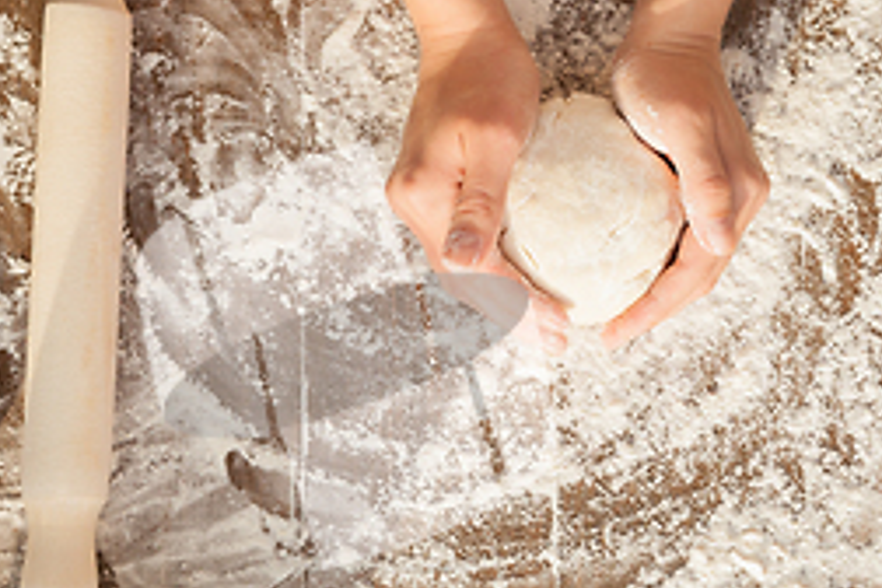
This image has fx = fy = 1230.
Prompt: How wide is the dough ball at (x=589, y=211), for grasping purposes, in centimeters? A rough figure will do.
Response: ~10 centimeters

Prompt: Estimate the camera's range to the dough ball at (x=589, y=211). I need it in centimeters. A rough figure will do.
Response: ~53 centimeters

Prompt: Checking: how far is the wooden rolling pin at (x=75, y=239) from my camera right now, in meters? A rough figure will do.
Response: ~0.55 meters

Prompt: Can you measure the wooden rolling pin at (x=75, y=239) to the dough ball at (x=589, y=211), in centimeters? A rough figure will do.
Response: ~23 centimeters

